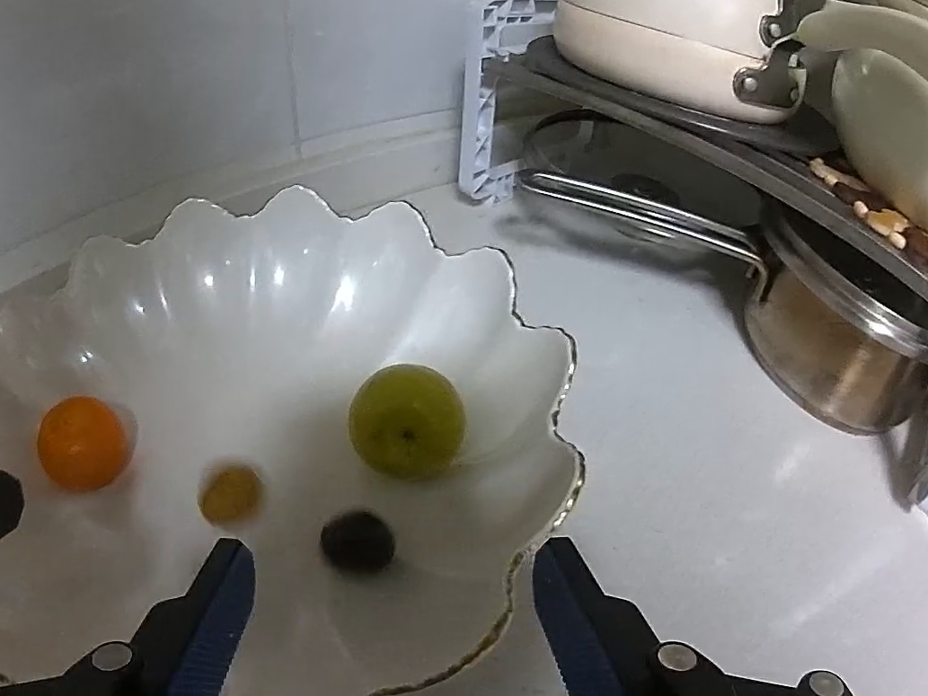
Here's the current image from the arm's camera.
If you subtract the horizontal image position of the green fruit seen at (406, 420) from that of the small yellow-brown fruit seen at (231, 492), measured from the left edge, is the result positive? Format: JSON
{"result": "no"}
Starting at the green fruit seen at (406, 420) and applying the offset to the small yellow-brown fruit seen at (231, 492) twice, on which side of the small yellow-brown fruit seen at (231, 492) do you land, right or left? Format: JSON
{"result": "left"}
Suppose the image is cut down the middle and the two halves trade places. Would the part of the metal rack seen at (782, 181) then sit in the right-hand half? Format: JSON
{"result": "no"}
